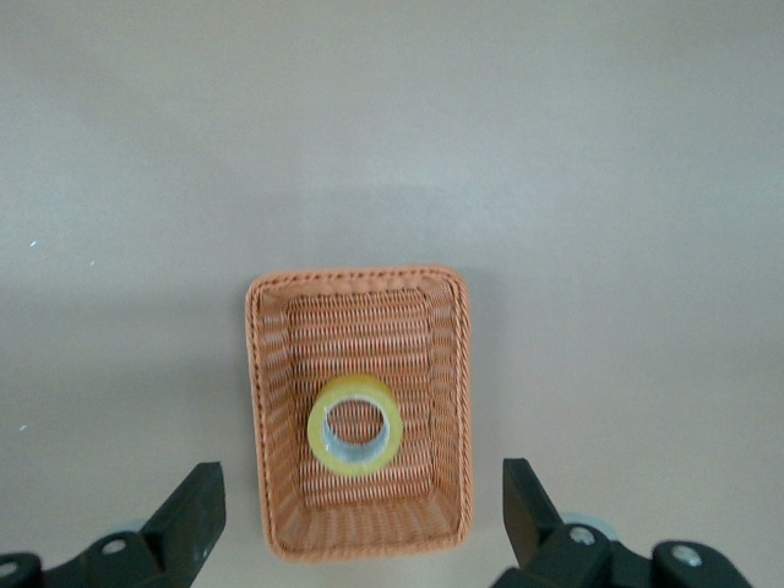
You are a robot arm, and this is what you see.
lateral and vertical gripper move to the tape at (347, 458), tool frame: 4.3 centimetres left; 18.2 centimetres down
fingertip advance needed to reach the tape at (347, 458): 38.7 centimetres
